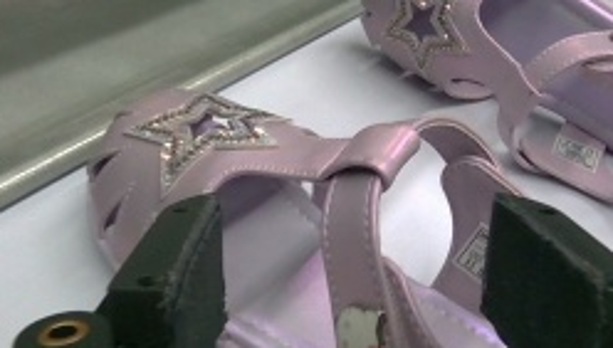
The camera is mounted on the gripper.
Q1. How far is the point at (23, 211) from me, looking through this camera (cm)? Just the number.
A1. 19.0

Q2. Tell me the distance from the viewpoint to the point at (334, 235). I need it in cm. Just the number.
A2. 9.3

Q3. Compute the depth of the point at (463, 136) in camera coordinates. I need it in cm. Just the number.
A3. 12.6

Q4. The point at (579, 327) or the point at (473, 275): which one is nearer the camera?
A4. point at (579, 327)

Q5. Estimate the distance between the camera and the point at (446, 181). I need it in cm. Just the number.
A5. 14.3

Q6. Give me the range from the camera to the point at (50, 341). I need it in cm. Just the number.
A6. 6.4

